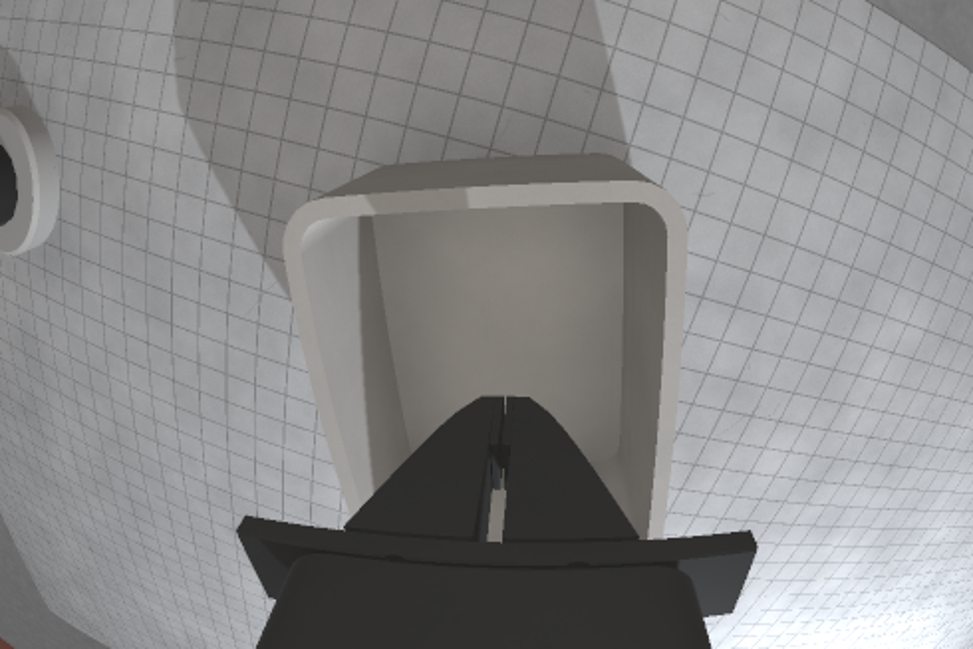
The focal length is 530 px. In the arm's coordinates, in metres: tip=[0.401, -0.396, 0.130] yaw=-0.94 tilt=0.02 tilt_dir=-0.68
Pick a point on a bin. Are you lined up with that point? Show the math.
Bin: pixel (495, 312)
Spot straight below the gripper: (514, 304)
Gap right in the image ≈ -0.008 m
Gap up in the image ≈ -0.004 m
Image right, in the arm's axes = (cos(yaw), sin(yaw)) = (cos(-0.94), sin(-0.94)) = (0.590, -0.808)
Image up, in the arm's axes = (-sin(yaw), cos(yaw)) = (0.808, 0.590)
Move = gap right × image right + gap up × image up = -0.008 × (0.590, -0.808) + (-0.004) × (0.808, 0.590) = (-0.008, 0.004) m
New position = tip + move = (0.401, -0.396) + (-0.008, 0.004) = (0.393, -0.392) m
Distance to move = √((-0.008)² + 0.004²) = 0.009 m
Lined up (within 0.02 m)? 0.009 < 0.02, so yes
